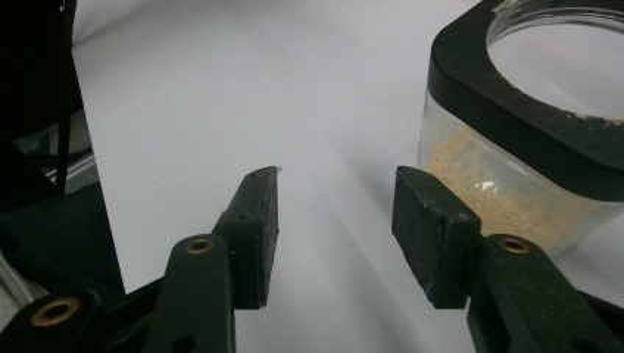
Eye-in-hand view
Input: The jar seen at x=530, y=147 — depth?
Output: 8.6 centimetres.
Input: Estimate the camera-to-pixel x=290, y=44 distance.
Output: 24.9 centimetres.
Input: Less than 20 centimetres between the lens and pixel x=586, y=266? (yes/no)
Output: Yes.
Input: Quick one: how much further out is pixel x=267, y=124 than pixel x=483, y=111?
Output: 12.2 centimetres.
